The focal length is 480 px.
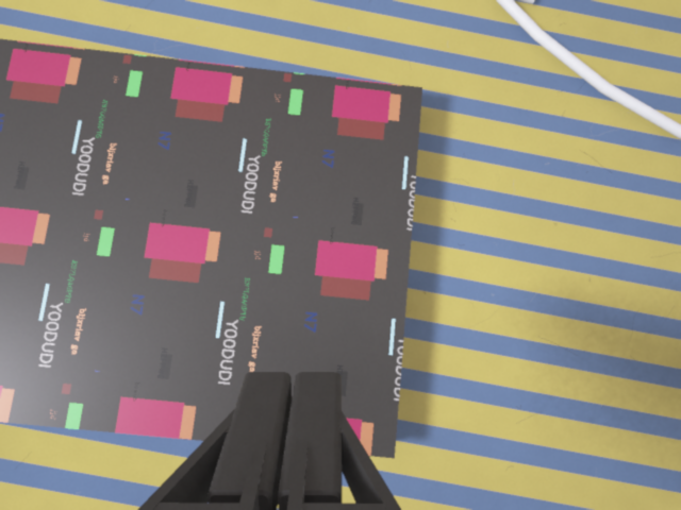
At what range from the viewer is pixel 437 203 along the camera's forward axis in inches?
8.92

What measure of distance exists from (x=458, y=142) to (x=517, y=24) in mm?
72

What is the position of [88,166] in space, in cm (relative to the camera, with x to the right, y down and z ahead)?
(-10.6, -3.8, 20.4)

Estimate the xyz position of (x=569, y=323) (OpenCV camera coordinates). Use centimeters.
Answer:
(10.5, 3.1, 22.1)

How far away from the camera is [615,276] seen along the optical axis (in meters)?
0.225

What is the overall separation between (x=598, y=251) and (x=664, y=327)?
45mm

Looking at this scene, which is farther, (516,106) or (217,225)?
(516,106)

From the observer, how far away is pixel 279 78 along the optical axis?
0.701ft

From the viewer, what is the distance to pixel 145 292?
0.196 metres

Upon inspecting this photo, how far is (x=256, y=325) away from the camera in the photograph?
196 millimetres

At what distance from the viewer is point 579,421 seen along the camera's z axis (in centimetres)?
21.4

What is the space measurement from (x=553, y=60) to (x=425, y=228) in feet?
0.362

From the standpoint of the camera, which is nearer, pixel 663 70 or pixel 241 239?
pixel 241 239

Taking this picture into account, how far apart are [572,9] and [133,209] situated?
0.775ft

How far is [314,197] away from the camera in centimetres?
20.6

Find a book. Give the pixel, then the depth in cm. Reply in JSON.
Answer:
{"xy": [198, 239], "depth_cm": 20.1}

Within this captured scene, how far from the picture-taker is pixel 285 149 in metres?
0.209
